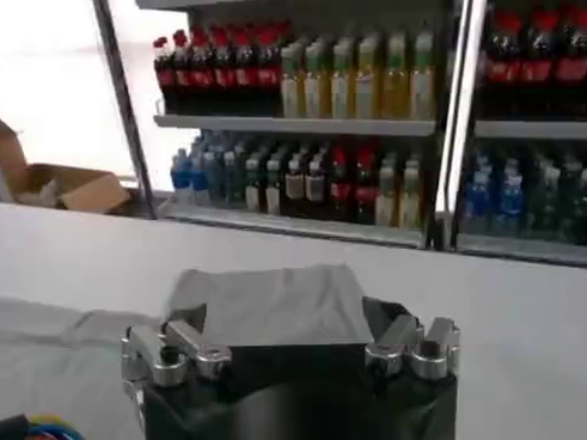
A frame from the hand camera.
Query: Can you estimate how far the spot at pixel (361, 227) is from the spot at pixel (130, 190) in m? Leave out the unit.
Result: 1.60
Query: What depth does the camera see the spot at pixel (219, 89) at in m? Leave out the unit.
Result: 1.24
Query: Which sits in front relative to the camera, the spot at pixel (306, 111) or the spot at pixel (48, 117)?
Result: spot at pixel (306, 111)
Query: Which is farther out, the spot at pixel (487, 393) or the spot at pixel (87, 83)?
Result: spot at pixel (87, 83)
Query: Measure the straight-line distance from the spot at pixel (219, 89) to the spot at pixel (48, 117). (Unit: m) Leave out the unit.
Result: 1.69
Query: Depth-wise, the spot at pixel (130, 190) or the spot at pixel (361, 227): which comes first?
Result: spot at pixel (361, 227)
